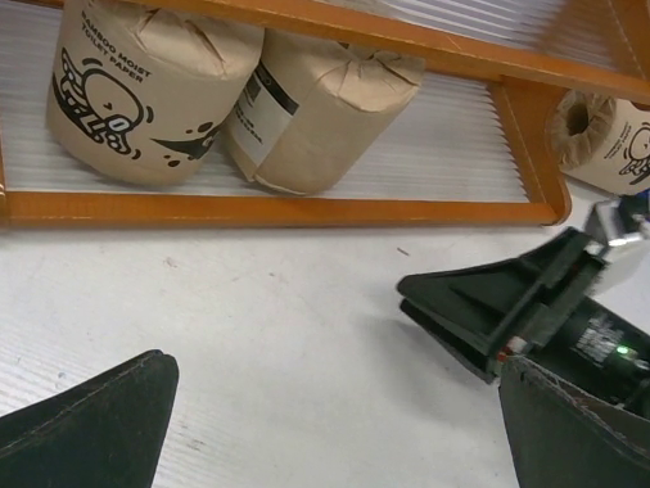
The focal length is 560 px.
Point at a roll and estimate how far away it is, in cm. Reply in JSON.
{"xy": [154, 64], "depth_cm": 26.5}
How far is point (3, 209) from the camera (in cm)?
30.5
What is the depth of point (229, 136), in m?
0.387
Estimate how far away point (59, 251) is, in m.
0.338
